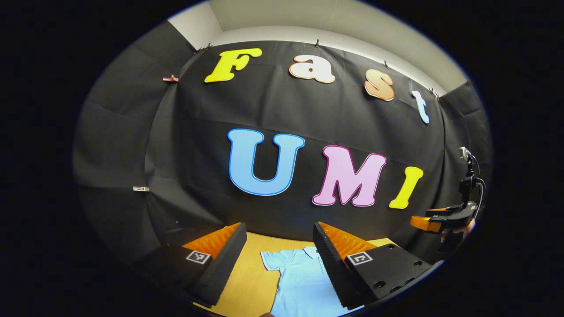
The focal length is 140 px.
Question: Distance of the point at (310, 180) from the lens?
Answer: about 24.2 inches

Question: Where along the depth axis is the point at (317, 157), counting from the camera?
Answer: about 23.9 inches

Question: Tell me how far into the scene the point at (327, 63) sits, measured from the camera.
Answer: about 22.9 inches

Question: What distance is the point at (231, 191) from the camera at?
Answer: about 24.7 inches

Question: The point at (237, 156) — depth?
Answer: about 23.2 inches

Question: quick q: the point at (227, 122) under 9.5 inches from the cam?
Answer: no

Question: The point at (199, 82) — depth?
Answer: about 21.4 inches

